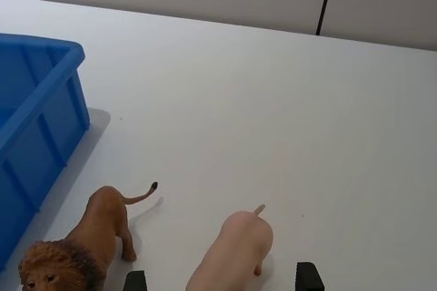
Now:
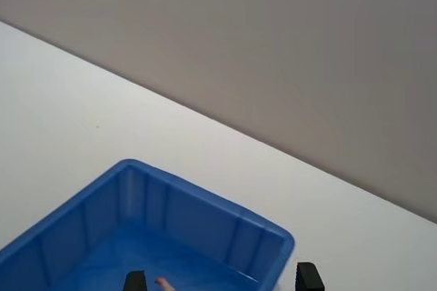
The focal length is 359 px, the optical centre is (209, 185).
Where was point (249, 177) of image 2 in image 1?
[74, 39]
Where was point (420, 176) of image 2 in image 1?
out of view
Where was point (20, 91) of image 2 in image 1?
out of view
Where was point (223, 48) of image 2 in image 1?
out of view
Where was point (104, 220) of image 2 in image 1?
out of view
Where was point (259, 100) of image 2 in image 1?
out of view
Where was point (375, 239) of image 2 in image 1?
[210, 55]
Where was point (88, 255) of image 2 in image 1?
out of view
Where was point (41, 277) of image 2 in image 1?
out of view
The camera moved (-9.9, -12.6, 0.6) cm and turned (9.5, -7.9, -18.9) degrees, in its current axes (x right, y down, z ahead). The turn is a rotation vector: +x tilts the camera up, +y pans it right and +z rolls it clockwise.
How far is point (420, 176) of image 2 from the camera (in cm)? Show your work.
Same point in image 1: out of view, so can't triangulate
Depth by eye ≈ 44.2 cm
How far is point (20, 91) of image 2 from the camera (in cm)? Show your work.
Same point in image 1: out of view, so can't triangulate
Depth by eye ≈ 53.2 cm
